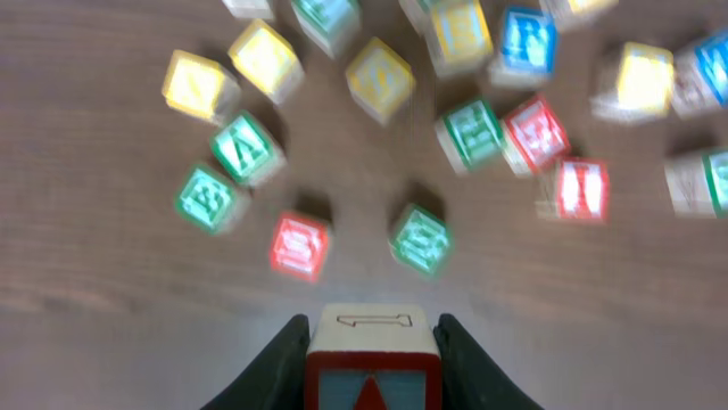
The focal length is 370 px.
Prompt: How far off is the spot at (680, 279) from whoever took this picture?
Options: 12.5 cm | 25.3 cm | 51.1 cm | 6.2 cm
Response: 25.3 cm

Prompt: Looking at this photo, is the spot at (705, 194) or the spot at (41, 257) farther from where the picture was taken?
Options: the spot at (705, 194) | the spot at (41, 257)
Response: the spot at (41, 257)

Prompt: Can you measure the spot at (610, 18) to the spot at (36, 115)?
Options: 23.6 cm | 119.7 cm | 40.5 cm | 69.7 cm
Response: 40.5 cm

